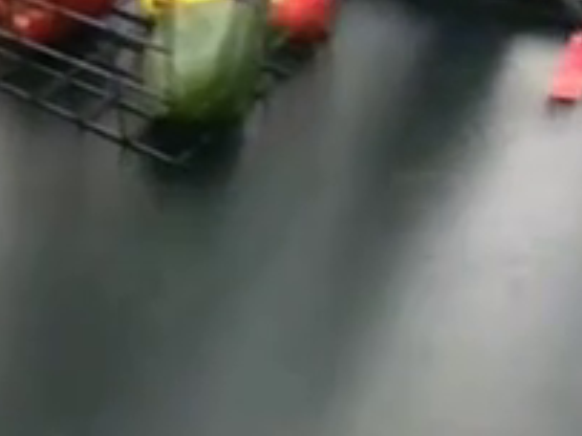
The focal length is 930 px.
<question>Which is further into the scene, pixel (471, 107) or pixel (196, 207)?</question>
<answer>Pixel (471, 107).</answer>
<question>Tell me which of pixel (569, 170) and pixel (230, 288) sits nearer to the lens.</question>
<answer>Pixel (230, 288).</answer>
<question>Quick one: depth of pixel (256, 250)?</question>
<answer>~40.6 cm.</answer>
<question>What distance is pixel (167, 368) from the camera at?</question>
<answer>~34.6 cm.</answer>
